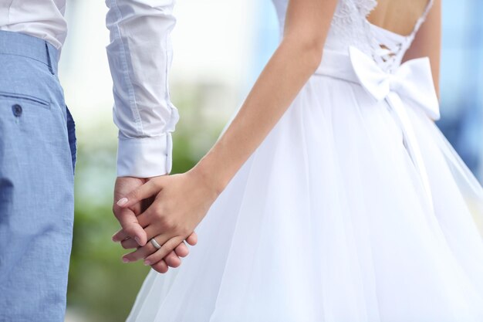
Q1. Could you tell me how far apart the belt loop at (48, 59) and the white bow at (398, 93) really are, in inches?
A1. I get 26.7 inches.

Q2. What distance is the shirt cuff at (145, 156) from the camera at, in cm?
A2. It's roughly 197.7 centimeters from the lens.

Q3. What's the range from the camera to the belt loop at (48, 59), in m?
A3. Approximately 1.755 meters.

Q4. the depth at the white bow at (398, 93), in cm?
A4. That's 212.7 centimeters.

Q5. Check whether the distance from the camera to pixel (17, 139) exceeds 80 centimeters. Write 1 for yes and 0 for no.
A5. 1

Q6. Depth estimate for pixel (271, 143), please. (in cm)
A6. Pixel (271, 143) sits about 202.2 centimeters away.

